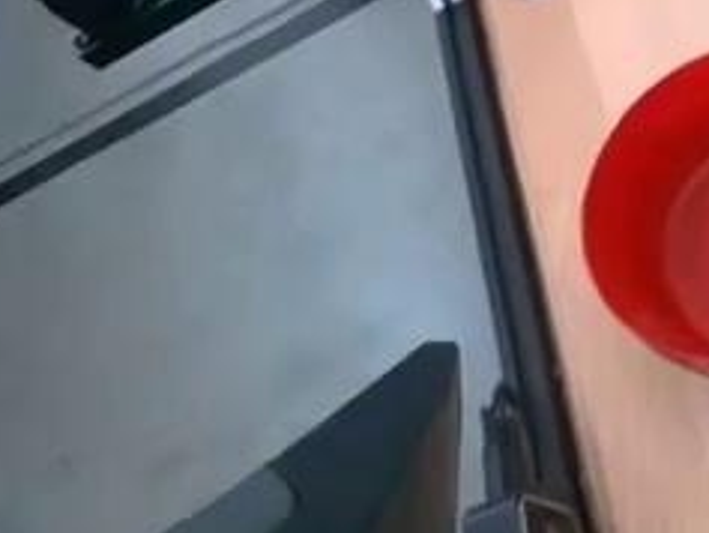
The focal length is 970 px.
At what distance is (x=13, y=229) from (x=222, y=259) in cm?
73.1

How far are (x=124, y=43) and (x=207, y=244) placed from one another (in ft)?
4.342

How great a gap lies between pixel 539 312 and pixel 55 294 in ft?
6.425

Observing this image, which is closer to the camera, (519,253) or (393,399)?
(393,399)

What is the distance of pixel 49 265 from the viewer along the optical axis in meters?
2.316

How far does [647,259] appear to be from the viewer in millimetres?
371

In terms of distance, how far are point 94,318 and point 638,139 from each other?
1.898 meters

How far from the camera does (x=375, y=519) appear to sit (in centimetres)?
6.9

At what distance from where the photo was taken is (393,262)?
1717mm

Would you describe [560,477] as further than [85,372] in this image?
No

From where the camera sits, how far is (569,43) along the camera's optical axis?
497 millimetres

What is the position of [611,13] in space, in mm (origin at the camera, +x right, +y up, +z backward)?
(133, 131, -488)

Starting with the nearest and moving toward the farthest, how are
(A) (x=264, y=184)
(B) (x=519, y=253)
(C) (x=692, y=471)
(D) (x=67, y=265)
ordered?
(C) (x=692, y=471) < (B) (x=519, y=253) < (A) (x=264, y=184) < (D) (x=67, y=265)

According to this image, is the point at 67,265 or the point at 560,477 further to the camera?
the point at 67,265

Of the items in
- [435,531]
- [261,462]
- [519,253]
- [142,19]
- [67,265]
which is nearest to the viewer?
[435,531]

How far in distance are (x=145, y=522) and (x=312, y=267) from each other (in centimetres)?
53.4

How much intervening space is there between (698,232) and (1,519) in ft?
6.376

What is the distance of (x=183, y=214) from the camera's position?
211.1 centimetres

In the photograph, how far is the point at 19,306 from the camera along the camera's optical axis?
91.30 inches

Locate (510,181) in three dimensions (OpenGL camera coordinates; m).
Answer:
(0.079, 0.043, -0.486)

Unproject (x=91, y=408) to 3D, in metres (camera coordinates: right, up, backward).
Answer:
(-0.503, -0.277, -2.034)

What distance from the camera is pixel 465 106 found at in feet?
1.701

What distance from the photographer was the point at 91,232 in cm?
227.9
